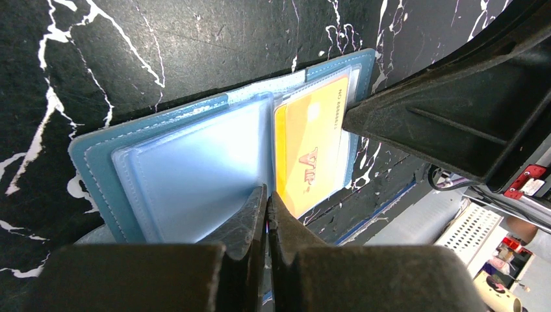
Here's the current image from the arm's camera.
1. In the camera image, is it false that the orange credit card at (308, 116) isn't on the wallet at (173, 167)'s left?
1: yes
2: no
2
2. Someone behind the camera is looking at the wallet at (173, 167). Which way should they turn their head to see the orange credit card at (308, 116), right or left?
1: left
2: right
2
